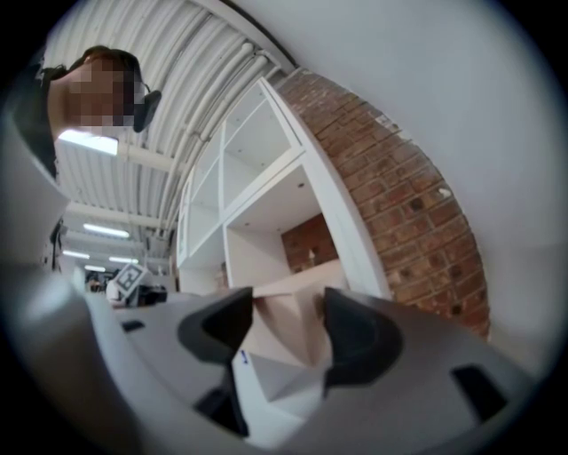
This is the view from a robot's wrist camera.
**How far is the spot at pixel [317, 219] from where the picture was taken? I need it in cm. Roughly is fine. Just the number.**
51

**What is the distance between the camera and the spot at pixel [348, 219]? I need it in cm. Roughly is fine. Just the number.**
15

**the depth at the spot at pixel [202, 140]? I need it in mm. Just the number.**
1119

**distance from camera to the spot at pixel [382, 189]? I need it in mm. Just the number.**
379

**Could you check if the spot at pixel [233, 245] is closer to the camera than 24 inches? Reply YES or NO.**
YES

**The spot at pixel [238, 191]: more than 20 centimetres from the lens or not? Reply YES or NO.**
YES

